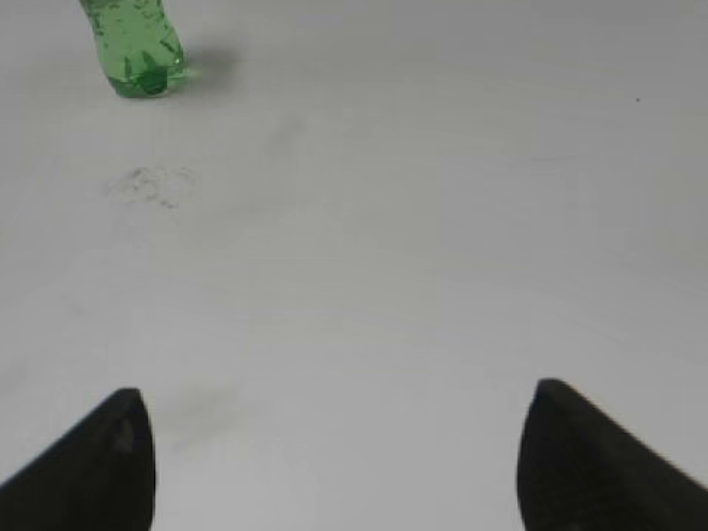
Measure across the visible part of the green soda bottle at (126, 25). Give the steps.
True size ≈ 4.9 cm
Edges: (96, 37), (163, 11)
Apparent size = √((163 − 96)² + (37 − 11)²) = 72 px
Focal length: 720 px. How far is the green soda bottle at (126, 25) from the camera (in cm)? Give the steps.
Depth = focal length × true size / apparent size = 720 × 4.9 / 72 = 49.0 cm
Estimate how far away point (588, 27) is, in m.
0.554
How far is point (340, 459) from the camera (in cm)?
36.2
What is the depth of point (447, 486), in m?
0.351
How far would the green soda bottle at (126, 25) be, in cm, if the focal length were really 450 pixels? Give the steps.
Depth = focal length × true size / apparent size = 450 × 4.9 / 72 = 30.6 cm
